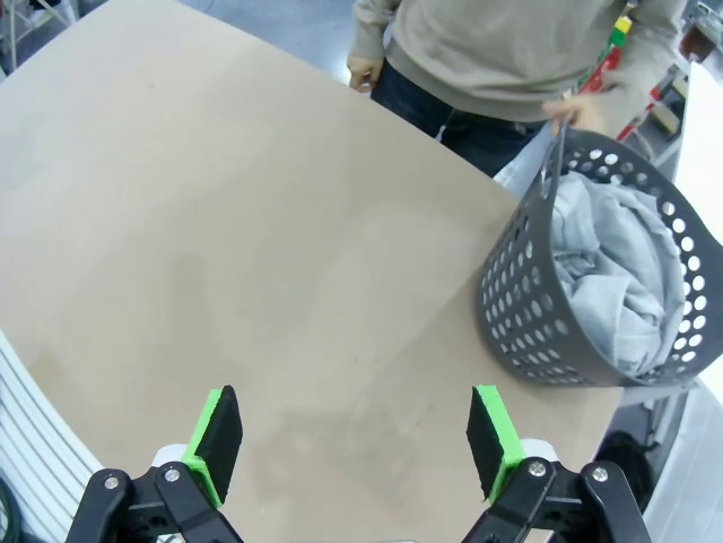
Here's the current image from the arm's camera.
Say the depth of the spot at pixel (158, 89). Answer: approx. 0.529 m
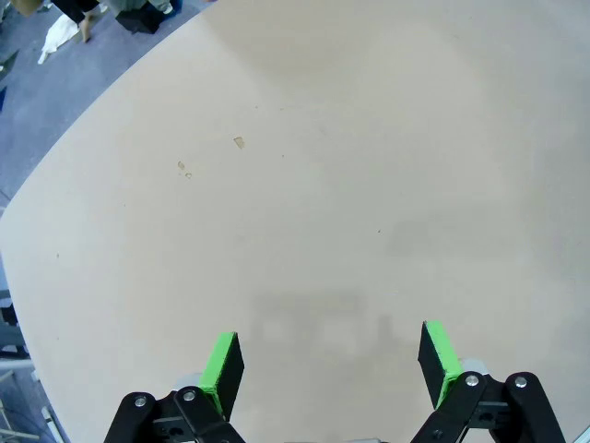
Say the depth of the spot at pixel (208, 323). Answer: approx. 0.259 m
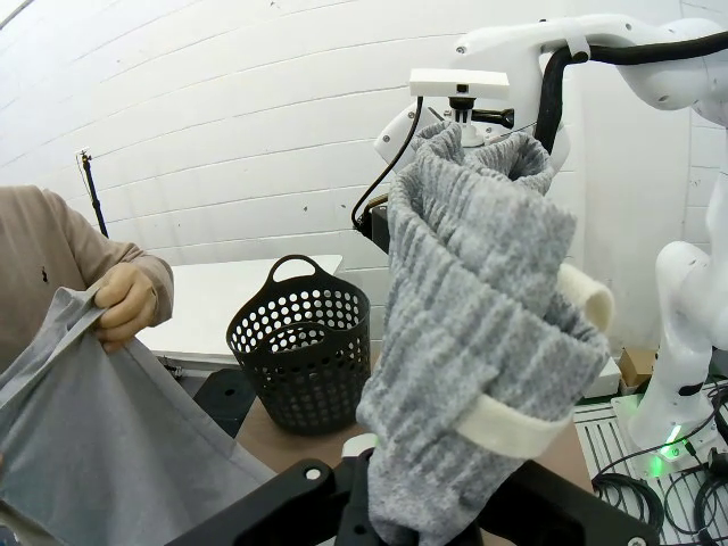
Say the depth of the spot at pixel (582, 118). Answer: approx. 1.395 m
